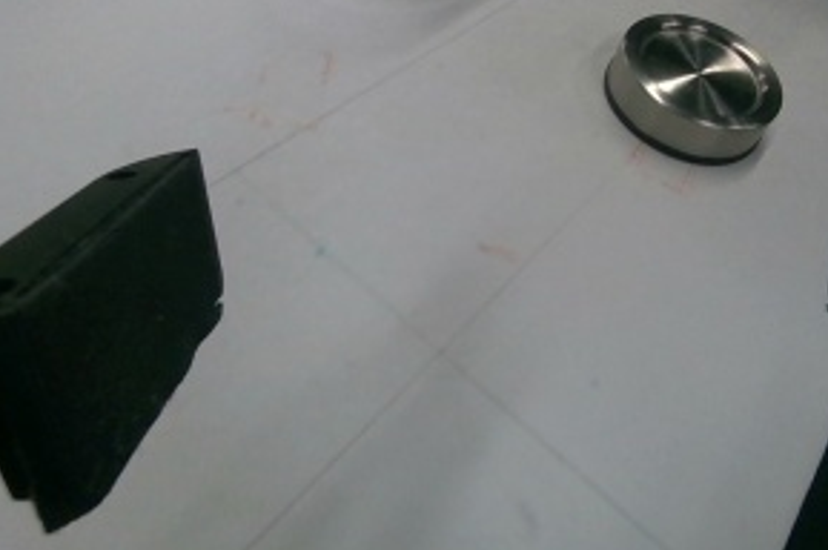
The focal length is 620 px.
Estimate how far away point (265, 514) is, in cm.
15.1
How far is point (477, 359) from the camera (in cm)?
18.6
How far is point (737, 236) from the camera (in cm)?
23.7
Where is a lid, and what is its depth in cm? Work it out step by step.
Pixel: (694, 84)
Edge pixels: (617, 46), (764, 130)
Size in the image = √((764 - 617)² + (130 - 46)²) = 169 px
Actual size ≈ 6.8 cm
Distance = focal length · actual size / size in the image = 620 · 6.8 / 169 = 24.9 cm
